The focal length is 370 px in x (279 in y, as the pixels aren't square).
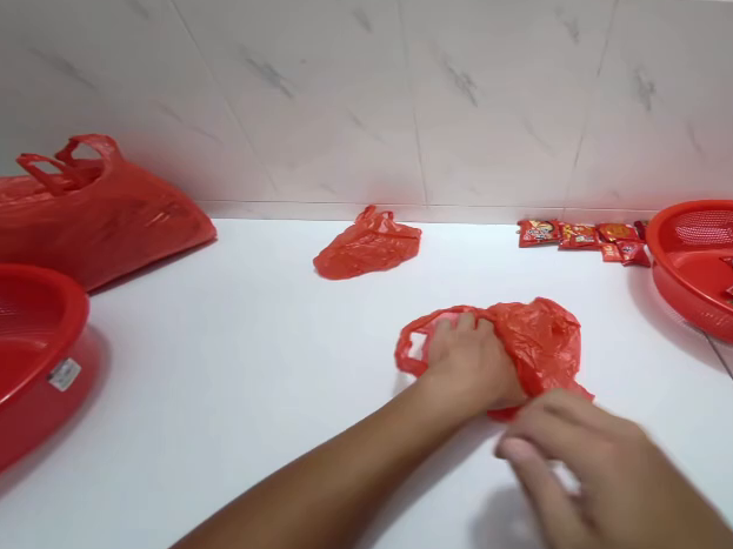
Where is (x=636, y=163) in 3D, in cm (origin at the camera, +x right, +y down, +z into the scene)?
(41.8, -23.6, 47.8)

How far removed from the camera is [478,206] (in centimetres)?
63.8

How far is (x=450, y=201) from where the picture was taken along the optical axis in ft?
2.095

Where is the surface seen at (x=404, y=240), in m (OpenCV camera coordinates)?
(0.058, -0.071, 0.615)

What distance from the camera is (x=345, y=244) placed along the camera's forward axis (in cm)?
60.3

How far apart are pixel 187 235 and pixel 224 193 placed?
0.109m

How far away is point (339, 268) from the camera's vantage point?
617 mm

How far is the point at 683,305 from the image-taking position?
0.424 metres

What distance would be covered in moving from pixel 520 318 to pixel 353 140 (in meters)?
0.431

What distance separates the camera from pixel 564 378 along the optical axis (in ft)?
1.073

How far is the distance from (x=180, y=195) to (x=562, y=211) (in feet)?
2.020

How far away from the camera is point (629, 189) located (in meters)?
0.526

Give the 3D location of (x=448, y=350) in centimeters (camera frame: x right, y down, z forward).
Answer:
(7.5, 9.4, 35.9)

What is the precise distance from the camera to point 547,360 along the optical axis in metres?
0.332

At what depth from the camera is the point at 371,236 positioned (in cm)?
59.6
